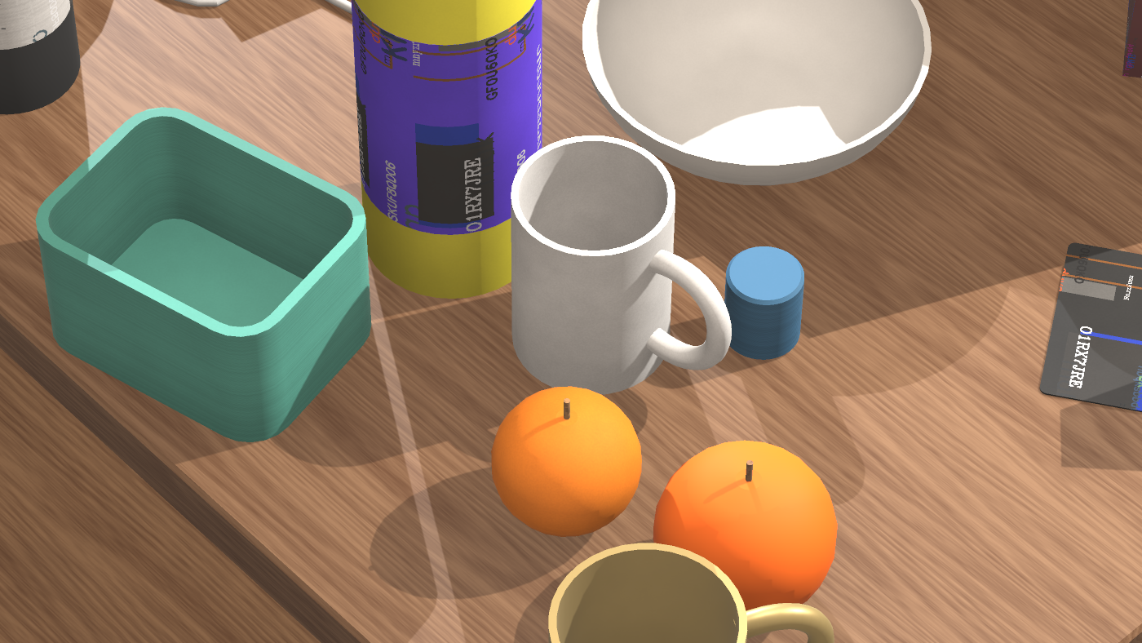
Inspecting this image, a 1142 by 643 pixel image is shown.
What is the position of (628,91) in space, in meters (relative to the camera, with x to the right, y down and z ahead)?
(0.025, -0.100, 1.622)

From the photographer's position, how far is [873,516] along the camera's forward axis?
1.49 meters

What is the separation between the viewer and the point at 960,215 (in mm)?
1594

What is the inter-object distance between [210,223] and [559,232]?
15.3cm

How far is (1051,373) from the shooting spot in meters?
1.53

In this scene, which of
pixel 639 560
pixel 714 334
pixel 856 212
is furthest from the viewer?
pixel 856 212

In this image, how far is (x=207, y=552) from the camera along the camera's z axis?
2.24 metres

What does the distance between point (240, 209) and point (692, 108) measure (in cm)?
21.1

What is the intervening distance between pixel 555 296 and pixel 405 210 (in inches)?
3.23

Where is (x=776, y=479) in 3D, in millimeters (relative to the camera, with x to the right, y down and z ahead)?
(78, 60, 1416)

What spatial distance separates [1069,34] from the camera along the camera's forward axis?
5.467ft

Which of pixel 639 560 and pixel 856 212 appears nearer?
pixel 639 560

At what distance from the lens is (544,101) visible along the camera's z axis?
1637mm

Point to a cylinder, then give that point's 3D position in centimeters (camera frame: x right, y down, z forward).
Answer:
(764, 302), at (7.9, -0.8, 151.2)

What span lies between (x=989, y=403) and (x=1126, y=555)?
9.2 centimetres

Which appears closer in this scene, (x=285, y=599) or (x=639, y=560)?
(x=639, y=560)

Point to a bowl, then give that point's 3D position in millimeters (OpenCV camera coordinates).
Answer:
[757,80], at (82, -107, 1641)

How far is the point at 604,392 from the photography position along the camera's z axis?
1.53 m

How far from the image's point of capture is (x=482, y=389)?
60.17 inches
